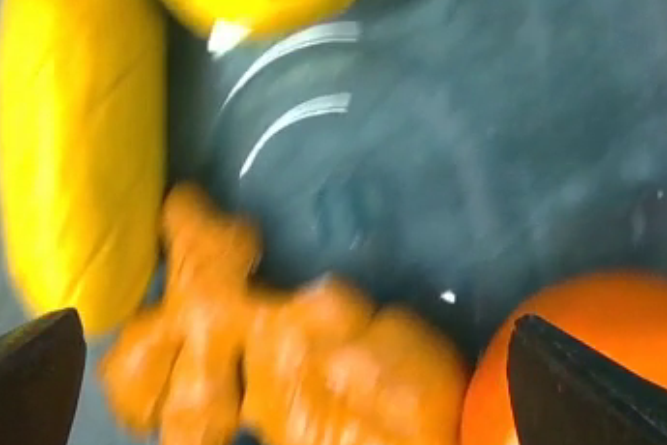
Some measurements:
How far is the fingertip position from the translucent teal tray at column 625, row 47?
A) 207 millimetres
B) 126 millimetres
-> B
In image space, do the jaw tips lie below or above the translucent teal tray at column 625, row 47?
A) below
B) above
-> A
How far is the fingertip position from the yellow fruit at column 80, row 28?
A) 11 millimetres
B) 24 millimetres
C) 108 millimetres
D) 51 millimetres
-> C
